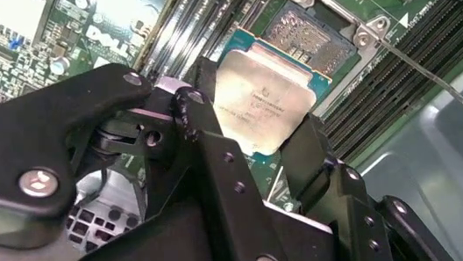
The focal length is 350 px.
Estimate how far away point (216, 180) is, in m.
0.08
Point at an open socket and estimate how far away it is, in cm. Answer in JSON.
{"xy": [309, 36], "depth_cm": 19.9}
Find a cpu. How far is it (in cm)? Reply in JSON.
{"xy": [259, 99], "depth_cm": 14.4}
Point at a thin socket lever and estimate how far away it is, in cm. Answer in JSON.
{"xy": [435, 77], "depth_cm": 20.9}
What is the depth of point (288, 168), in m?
0.14
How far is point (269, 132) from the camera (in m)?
0.15
